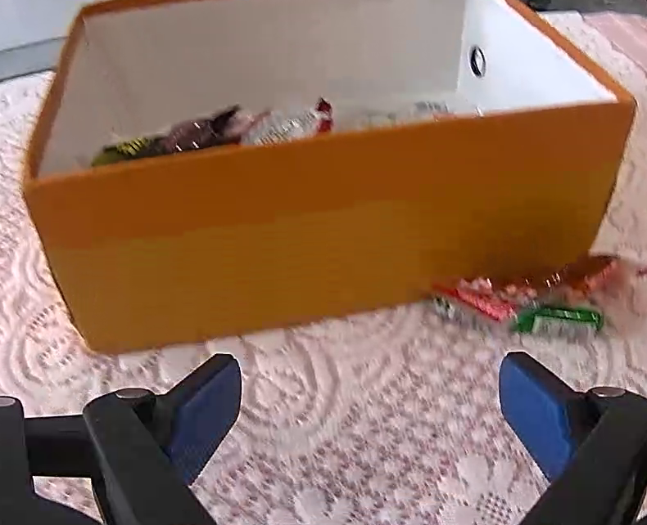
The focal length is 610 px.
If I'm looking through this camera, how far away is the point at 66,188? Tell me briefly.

Its depth is about 23.2 cm.

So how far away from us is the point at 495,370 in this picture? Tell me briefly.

Somewhere near 29.9 cm.

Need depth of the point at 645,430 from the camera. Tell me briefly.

8.5 cm, roughly.

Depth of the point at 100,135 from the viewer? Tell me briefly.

Maybe 39.7 cm.

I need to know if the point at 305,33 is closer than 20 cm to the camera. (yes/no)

no

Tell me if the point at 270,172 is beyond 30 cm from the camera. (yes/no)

no

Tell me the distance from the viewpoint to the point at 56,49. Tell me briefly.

Somewhere near 150.4 cm.

